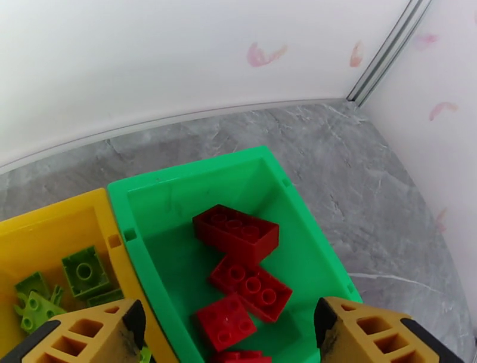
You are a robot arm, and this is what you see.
If this image were split down the middle into two tiles, which tile would hold the green brick at pixel 88,280, left or right?
Answer:
left
Drawing a vertical line through the green brick at pixel 88,280, how many of the red lego at pixel 247,237 and the green brick at pixel 88,280 lie strictly to its right in the picture: one or none?
Answer:
one
After a horizontal flip of this frame, like a selfie preview, where would the yellow bin at pixel 37,239 appear: left or right?
Answer:
right
